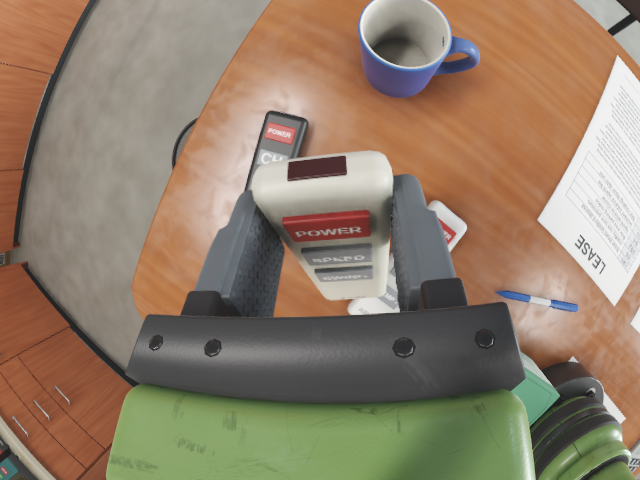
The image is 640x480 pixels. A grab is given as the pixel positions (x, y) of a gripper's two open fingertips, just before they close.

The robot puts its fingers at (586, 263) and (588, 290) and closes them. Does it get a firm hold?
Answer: No

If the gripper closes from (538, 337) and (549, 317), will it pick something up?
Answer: No

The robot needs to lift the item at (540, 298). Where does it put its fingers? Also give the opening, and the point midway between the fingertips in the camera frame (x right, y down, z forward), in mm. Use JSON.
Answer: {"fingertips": [[535, 311], [543, 288]], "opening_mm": 32, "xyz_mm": [276, 76, 317]}

